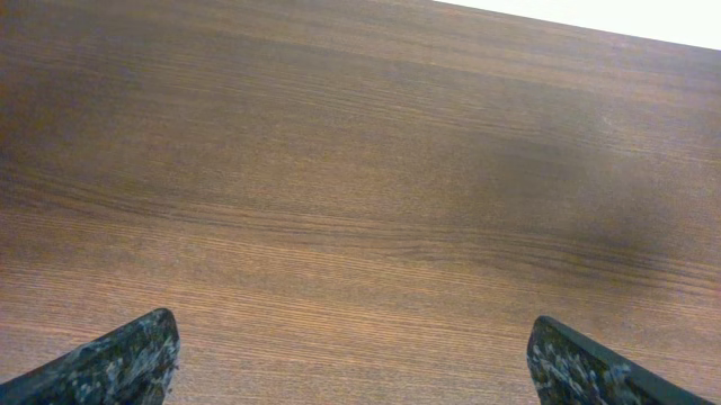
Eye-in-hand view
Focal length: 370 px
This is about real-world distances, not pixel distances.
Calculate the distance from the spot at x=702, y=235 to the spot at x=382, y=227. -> The distance is about 0.366 meters.
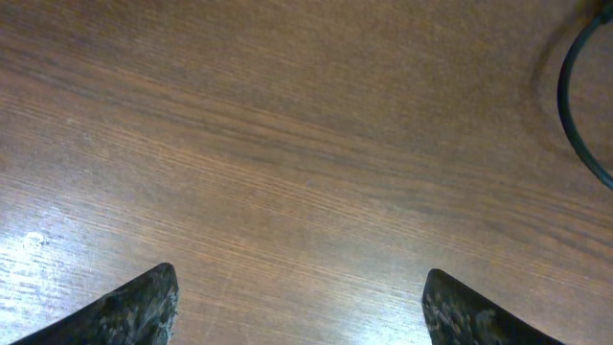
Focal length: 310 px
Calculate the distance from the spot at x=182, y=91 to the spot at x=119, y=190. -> The distance is about 0.074 meters.
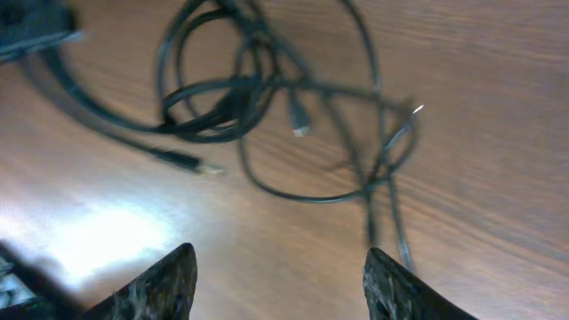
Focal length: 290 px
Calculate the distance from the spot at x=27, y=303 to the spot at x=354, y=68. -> The distance is about 0.558 meters.
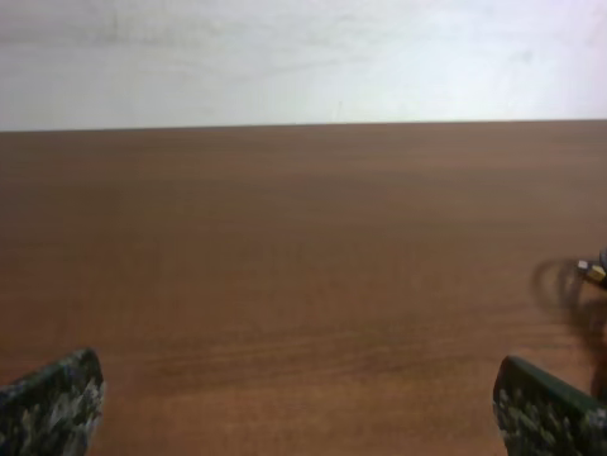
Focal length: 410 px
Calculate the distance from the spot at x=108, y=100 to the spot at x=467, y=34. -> The distance is about 0.502 meters.
